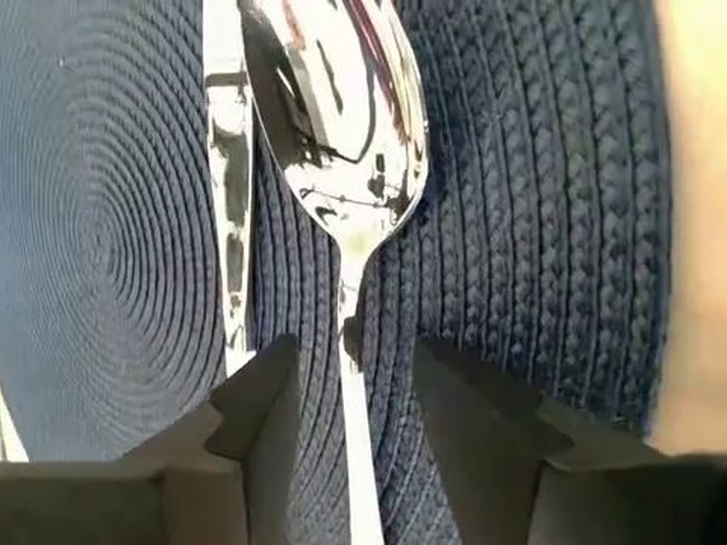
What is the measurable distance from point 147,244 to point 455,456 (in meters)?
0.13

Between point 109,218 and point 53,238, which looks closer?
point 109,218

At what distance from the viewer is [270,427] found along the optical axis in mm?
67

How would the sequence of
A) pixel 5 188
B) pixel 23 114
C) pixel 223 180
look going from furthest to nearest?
pixel 5 188 → pixel 23 114 → pixel 223 180

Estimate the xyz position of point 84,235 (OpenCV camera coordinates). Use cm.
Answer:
(-11.9, -1.6, 19.8)

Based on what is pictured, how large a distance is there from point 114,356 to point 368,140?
0.16m

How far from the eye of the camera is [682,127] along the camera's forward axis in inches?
3.12

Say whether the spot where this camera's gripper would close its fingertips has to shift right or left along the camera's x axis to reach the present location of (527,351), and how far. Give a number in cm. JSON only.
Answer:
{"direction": "right", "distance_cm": 3.2}

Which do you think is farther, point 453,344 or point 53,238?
point 53,238

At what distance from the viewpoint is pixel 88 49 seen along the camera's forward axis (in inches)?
6.80

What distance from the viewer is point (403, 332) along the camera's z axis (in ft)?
0.37

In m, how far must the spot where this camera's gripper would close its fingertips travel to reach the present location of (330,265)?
0.03

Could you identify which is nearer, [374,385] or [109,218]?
[374,385]

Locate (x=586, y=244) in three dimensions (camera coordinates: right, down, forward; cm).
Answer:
(3.9, -0.5, 8.9)

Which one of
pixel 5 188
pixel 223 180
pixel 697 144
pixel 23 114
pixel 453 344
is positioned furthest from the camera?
pixel 5 188

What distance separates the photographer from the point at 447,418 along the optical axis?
0.291ft

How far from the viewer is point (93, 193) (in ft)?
0.62

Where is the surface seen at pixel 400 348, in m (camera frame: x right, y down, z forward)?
(0.008, 0.018, 0.114)

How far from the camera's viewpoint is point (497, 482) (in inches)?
2.83

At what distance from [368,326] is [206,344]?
0.07 m

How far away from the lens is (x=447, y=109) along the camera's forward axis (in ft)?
0.32

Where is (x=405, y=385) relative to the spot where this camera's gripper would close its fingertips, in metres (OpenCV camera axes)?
(0.010, 0.007, 0.005)

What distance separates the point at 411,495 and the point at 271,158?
0.09 meters

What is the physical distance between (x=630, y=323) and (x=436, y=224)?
1.53 inches

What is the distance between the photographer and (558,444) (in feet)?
0.21

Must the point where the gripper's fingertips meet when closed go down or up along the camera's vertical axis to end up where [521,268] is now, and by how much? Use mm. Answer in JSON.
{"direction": "up", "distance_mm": 20}

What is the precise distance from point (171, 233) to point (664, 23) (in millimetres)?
139
